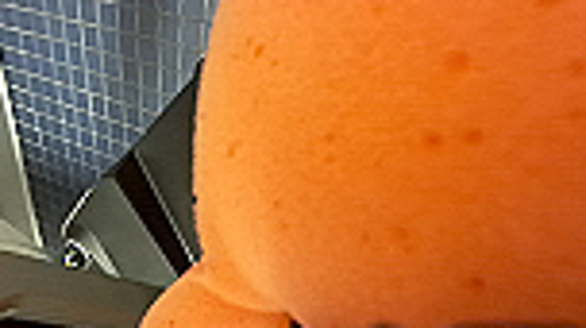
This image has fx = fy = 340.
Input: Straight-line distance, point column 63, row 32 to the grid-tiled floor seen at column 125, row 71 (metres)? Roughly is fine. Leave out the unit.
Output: 0.19
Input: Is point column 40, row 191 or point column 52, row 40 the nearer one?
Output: point column 52, row 40
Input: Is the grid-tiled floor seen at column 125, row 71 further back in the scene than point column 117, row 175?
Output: yes
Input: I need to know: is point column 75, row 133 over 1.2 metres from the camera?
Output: no
